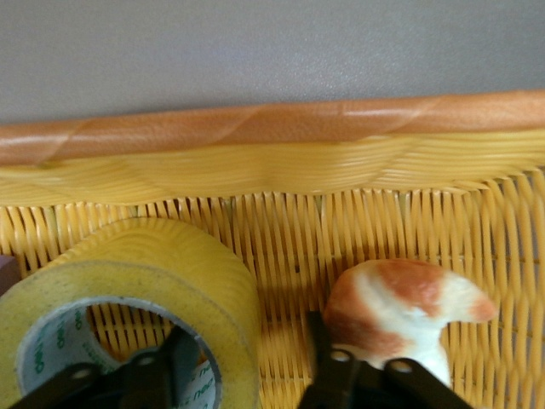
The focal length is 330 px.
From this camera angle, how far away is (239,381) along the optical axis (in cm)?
12.8

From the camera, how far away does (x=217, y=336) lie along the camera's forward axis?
122mm

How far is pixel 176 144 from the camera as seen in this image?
9.0 centimetres

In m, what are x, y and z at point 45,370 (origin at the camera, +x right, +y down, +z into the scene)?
(-0.099, 0.071, 0.142)

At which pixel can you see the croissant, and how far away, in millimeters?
(399, 307), 138 millimeters

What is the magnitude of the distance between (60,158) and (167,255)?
5.2cm

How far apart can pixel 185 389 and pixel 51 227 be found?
10.5 centimetres

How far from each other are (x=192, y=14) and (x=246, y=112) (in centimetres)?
8.3

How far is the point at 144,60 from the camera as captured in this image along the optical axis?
14.6 centimetres

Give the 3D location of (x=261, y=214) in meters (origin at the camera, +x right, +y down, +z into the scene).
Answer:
(-0.006, 0.004, 0.159)

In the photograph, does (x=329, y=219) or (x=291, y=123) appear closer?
(x=291, y=123)

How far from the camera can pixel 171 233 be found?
0.475ft

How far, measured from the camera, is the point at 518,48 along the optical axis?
14.7 cm

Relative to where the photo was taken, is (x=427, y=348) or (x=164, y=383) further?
(x=427, y=348)

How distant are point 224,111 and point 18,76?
12.2 cm

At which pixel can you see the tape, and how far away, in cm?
[145,256], 12.3 cm

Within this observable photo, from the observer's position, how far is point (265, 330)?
6.95 inches

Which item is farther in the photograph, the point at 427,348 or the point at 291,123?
the point at 427,348

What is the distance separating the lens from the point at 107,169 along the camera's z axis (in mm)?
103
